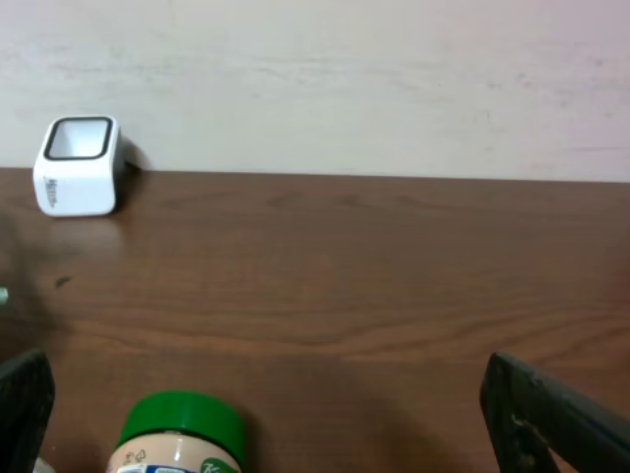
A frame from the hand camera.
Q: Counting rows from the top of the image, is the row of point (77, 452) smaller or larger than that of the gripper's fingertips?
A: larger
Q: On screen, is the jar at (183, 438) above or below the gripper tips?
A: below
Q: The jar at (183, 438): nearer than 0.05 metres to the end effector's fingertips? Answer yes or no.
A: no
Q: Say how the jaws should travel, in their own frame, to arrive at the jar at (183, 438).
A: 0.036 metres to the left, 0.093 metres down, 0.065 metres forward
